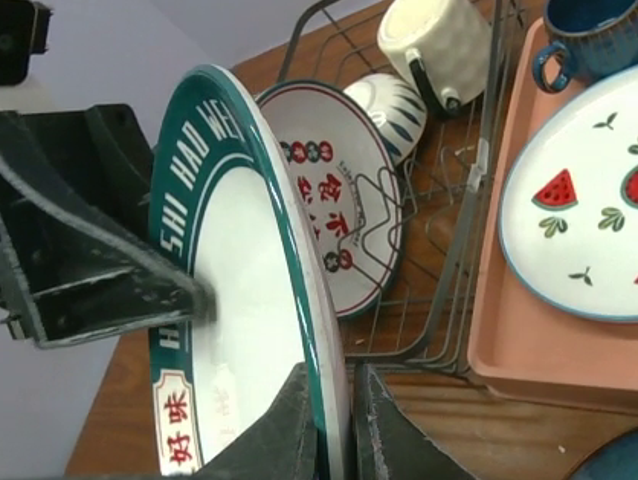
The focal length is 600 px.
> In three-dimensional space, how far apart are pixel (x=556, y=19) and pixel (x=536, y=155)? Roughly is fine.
Going straight from pixel (x=556, y=19) to pixel (x=536, y=155) covers 10 centimeters.
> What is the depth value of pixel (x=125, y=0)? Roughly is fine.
Looking through the camera, pixel (x=125, y=0) is about 95 centimeters away.
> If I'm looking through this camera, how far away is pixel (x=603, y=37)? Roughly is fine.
From where the picture was taken, pixel (x=603, y=37) is about 43 centimeters away.
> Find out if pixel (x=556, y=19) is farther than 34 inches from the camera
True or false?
false
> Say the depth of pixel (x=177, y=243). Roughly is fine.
Pixel (x=177, y=243) lies at roughly 26 centimeters from the camera.
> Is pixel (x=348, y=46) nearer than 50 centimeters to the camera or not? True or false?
false
